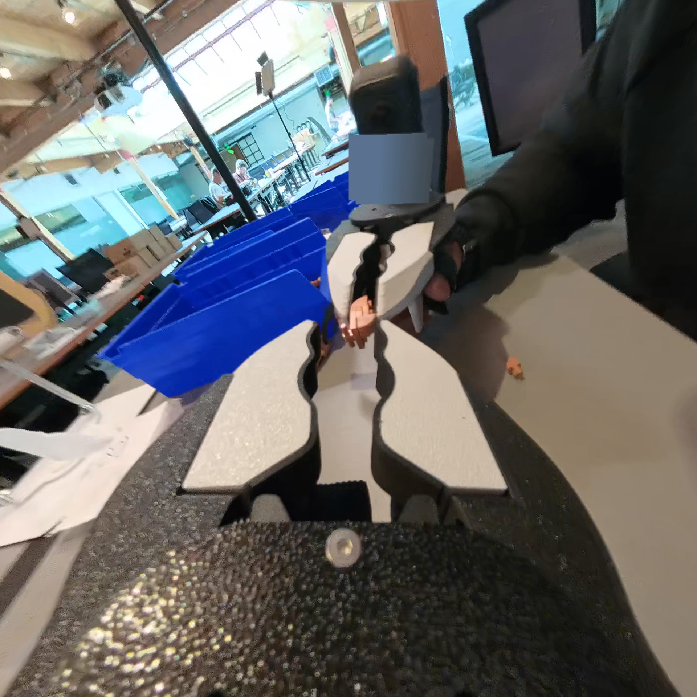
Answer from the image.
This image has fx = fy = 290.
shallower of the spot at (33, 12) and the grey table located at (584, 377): The grey table located at (584, 377)
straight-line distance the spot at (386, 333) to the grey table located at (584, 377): 17cm
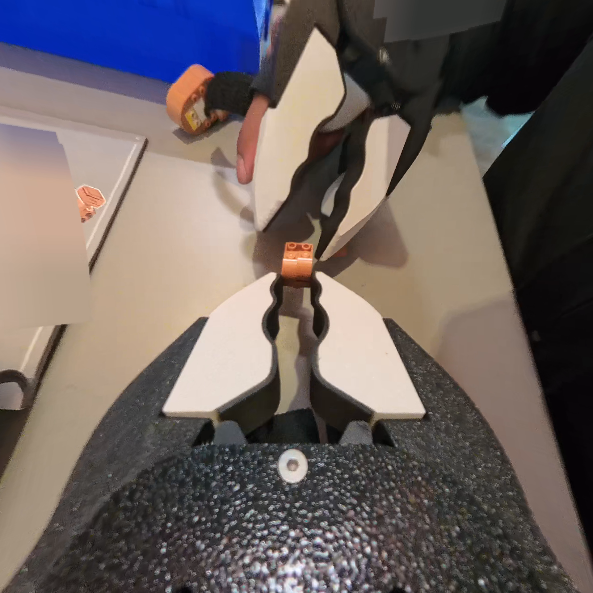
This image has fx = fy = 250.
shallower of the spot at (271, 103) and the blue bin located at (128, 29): The spot at (271, 103)
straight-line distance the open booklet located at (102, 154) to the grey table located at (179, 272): 11cm
